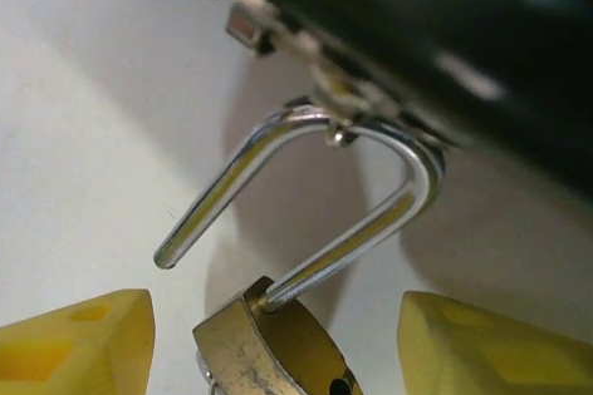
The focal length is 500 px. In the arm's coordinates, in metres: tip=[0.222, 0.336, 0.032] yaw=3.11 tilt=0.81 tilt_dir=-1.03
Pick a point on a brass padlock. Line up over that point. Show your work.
Brass padlock: pixel (274, 365)
Spot straight below the gripper: (277, 314)
Gap right in the image ≈ 0.000 m
Gap up in the image ≈ -0.009 m
Image right, in the arm's axes = (cos(yaw), sin(yaw)) = (cos(3.11), sin(3.11)) = (-1.000, 0.032)
Image up, in the arm's axes = (-sin(yaw), cos(yaw)) = (-0.032, -1.000)
Move = gap right × image right + gap up × image up = 0.000 × (-1.000, 0.032) + (-0.009) × (-0.032, -1.000) = (0.000, 0.009) m
Goal = tip + move = (0.222, 0.336) + (0.000, 0.009) = (0.222, 0.345) m
Length of the move = √(0.000² + 0.009²) = 0.009 m
Already lined up (within 0.02 m)? 0.009 < 0.02, so yes
